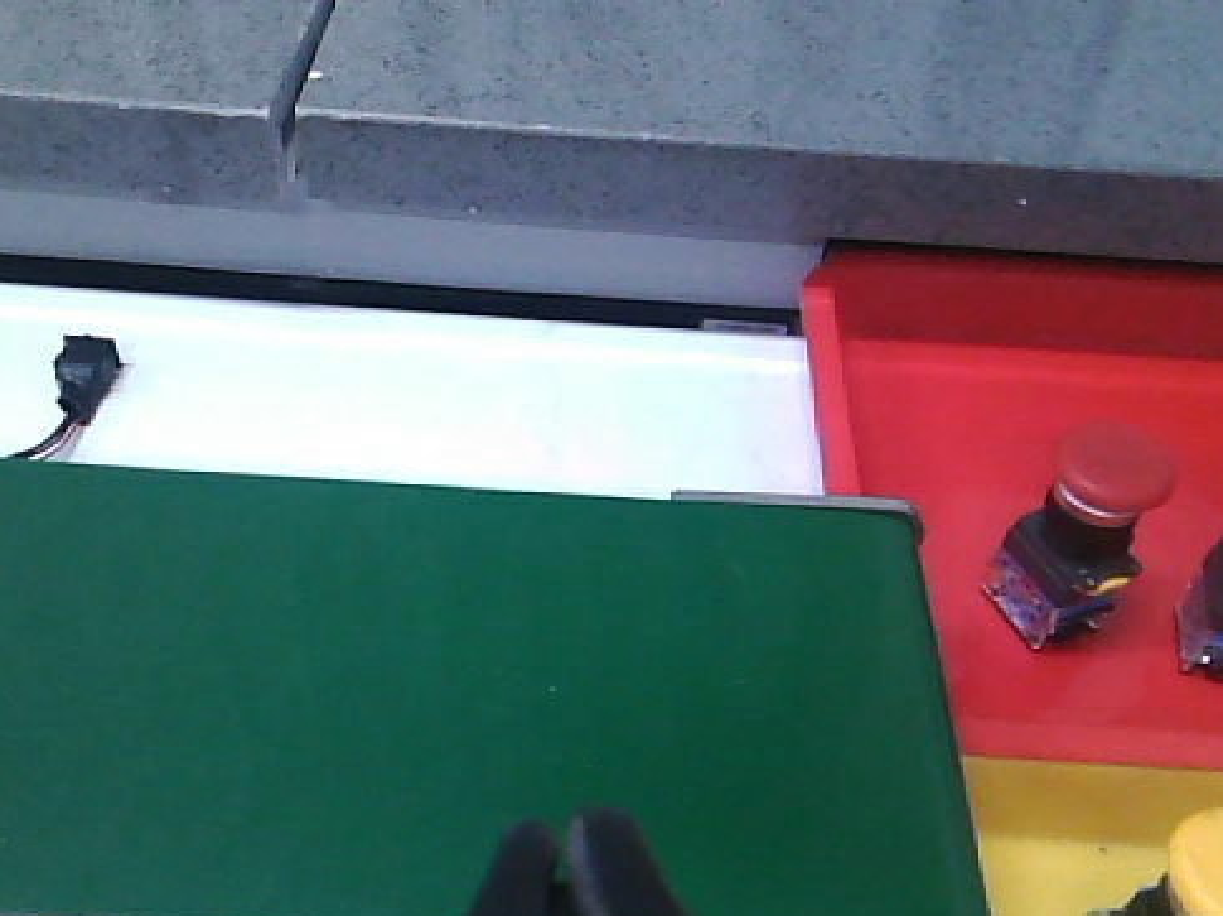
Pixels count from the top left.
Given the red button at (1113, 465) and the red tray, the farther one from the lens is the red tray.
The real-world width of the red button at (1113, 465) is close to 0.035 m.
